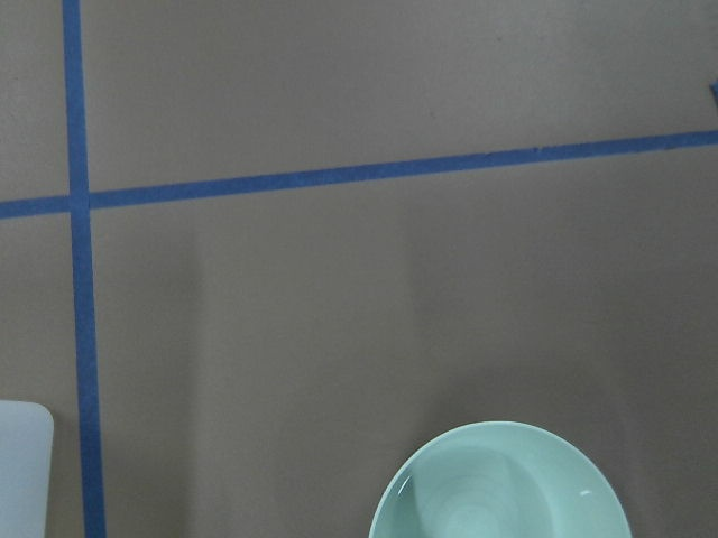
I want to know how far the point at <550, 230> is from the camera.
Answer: approximately 12.1 in
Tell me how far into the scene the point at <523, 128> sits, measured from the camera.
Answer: approximately 12.5 in
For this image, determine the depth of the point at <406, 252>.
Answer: approximately 11.6 in
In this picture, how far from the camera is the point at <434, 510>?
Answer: approximately 10.6 in
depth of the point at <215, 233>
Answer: approximately 11.3 in
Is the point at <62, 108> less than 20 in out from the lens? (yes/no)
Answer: yes
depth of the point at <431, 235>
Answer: approximately 11.7 in
